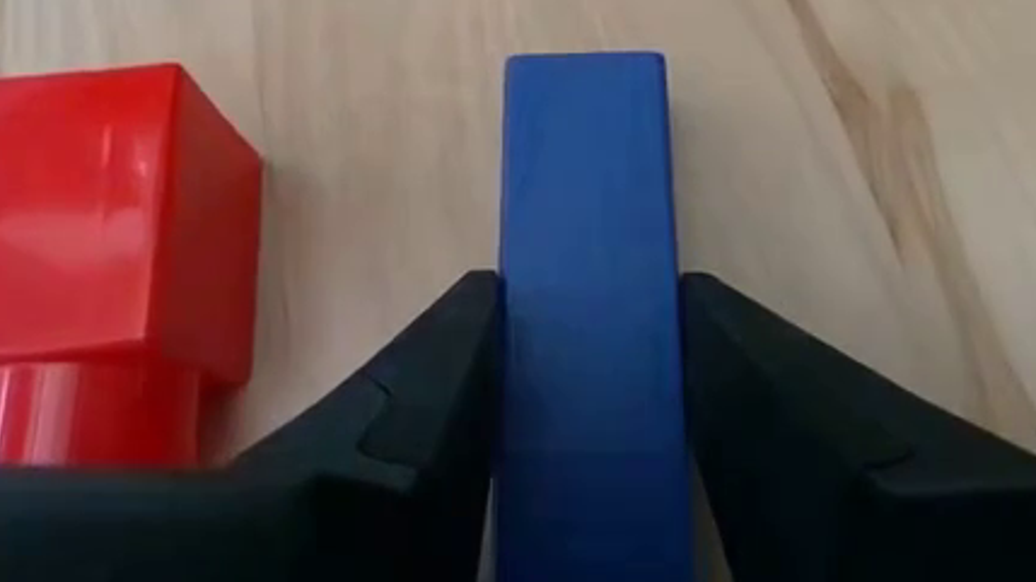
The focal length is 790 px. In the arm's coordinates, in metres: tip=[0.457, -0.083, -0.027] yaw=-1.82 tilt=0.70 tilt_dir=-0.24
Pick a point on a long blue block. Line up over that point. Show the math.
Long blue block: pixel (580, 266)
Going straight down, the gripper lands at: (588, 322)
Gap right in the image ~ -0.001 m
Gap up in the image ~ 0.006 m
Image right, in the arm's axes = (cos(yaw), sin(yaw)) = (cos(-1.82), sin(-1.82)) = (-0.247, -0.969)
Image up, in the arm's axes = (-sin(yaw), cos(yaw)) = (0.969, -0.247)
Move = gap right * image right + gap up * image up = -0.001 * (-0.247, -0.969) + 0.006 * (0.969, -0.247) = (0.006, -0.001) m
Target = tip + move = (0.457, -0.083) + (0.006, -0.001) = (0.463, -0.084) m
Distance to move = sqrt(0.006**2 + (-0.001)**2) = 0.006 m
Already lined up (within 0.02 m)? 0.006 < 0.02, so yes
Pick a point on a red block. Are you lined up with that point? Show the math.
Red block: pixel (88, 266)
Going straight down, the gripper lands at: (588, 322)
Gap right in the image ~ -0.061 m
Gap up in the image ~ 0.003 m
Image right, in the arm's axes = (cos(yaw), sin(yaw)) = (cos(-1.82), sin(-1.82)) = (-0.247, -0.969)
Image up, in the arm's axes = (-sin(yaw), cos(yaw)) = (0.969, -0.247)
Move = gap right * image right + gap up * image up = -0.061 * (-0.247, -0.969) + 0.003 * (0.969, -0.247) = (0.018, 0.058) m
Target = tip + move = (0.457, -0.083) + (0.018, 0.058) = (0.475, -0.025) m
Distance to move = sqrt(0.018**2 + 0.058**2) = 0.061 m
Lined up (within 0.02 m)? 0.061 >= 0.02, so no
